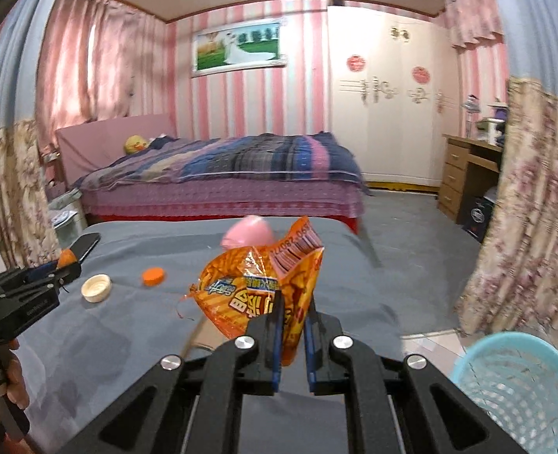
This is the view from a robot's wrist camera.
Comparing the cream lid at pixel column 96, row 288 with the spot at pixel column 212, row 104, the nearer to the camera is the cream lid at pixel column 96, row 288.
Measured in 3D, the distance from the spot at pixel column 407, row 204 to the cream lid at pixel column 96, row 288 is 2.4 m.
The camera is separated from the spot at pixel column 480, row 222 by 1.4 m.
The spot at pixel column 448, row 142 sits 1.7 m from the camera.
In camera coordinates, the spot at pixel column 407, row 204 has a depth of 2.1 m.
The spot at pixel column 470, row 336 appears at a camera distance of 0.7 m.
